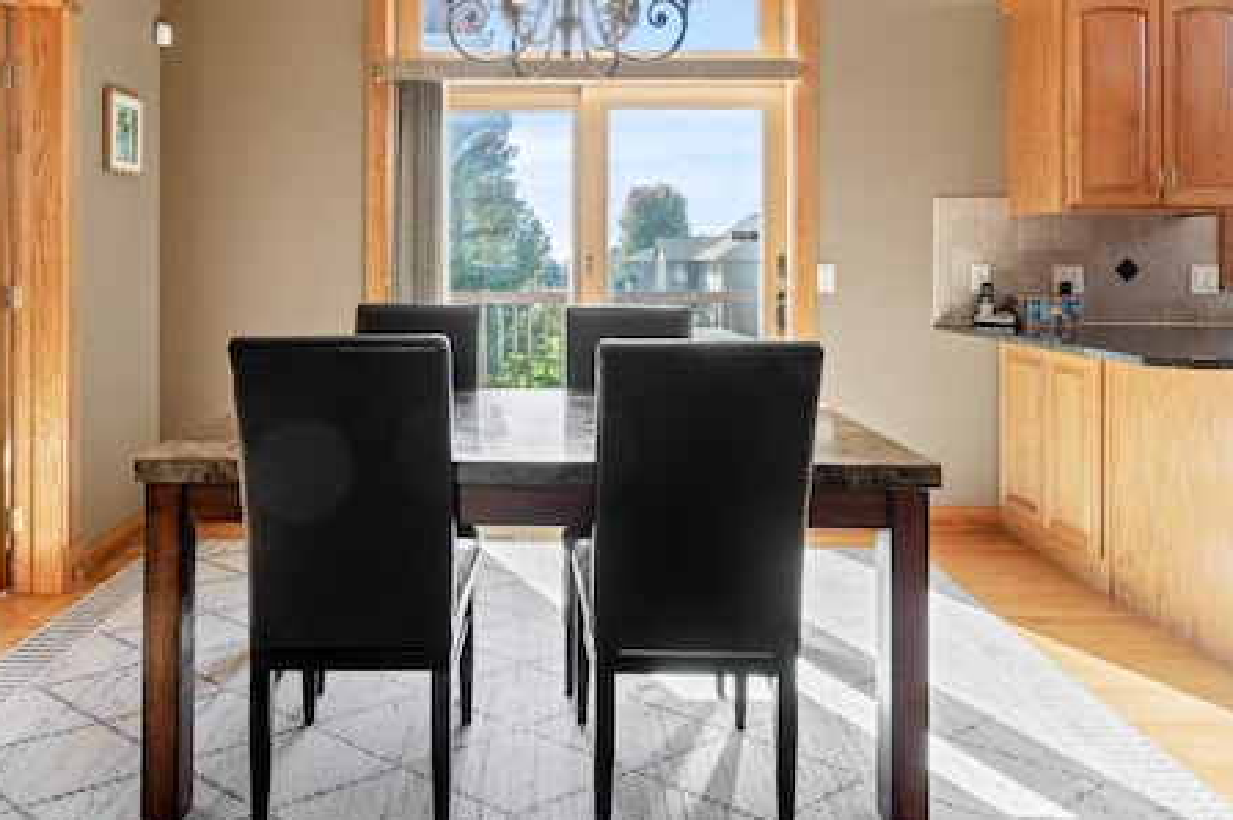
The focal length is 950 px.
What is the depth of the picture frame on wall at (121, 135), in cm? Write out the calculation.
Edge pixels: (124, 88), (124, 174)
True size ≈ 34.2 cm
Apparent size = 174 - 88 = 86 px
Distance = focal length * true size / apparent size = 950 * 34.2 / 86 = 377.8 cm
